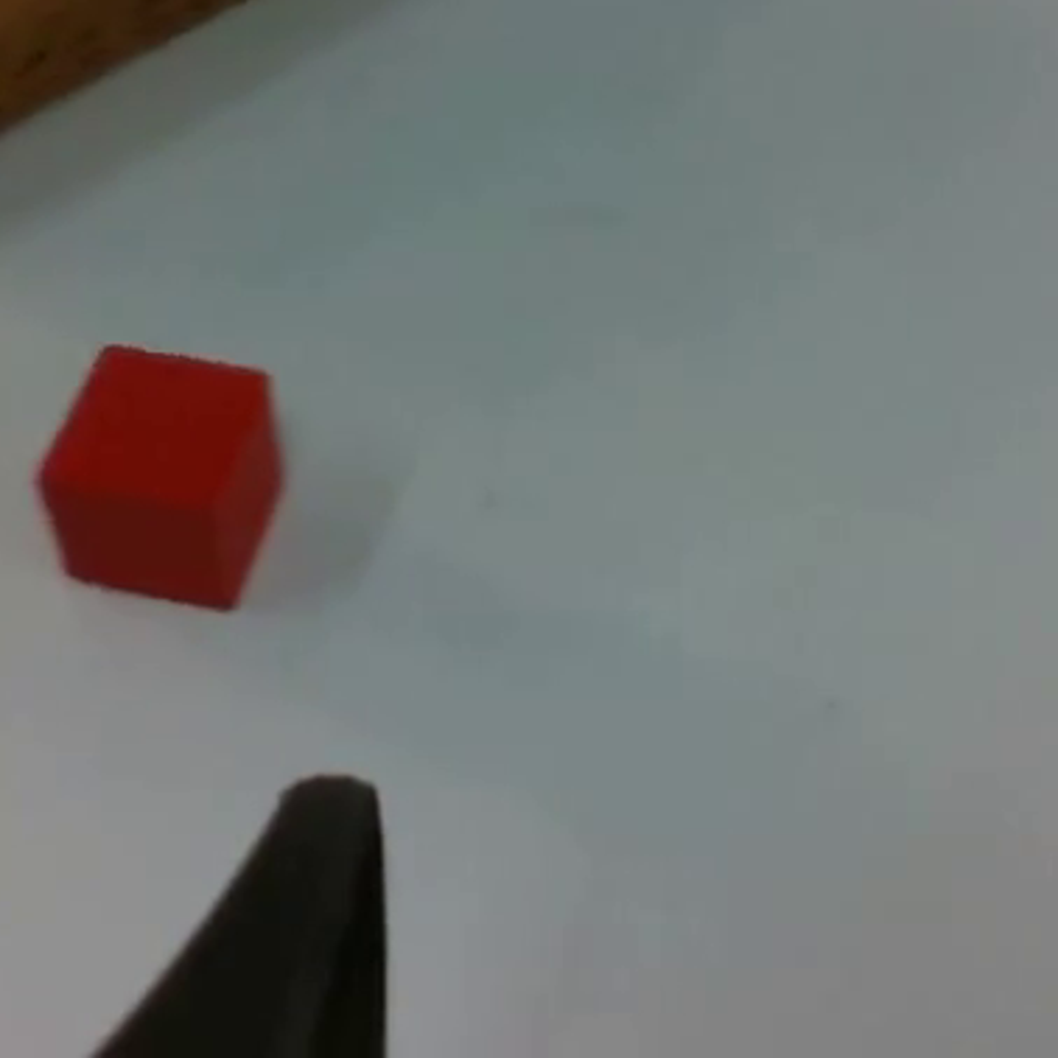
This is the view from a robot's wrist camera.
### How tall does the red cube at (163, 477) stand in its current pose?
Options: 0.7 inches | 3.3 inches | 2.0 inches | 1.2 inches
2.0 inches

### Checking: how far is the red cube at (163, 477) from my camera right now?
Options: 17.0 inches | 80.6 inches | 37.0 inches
17.0 inches

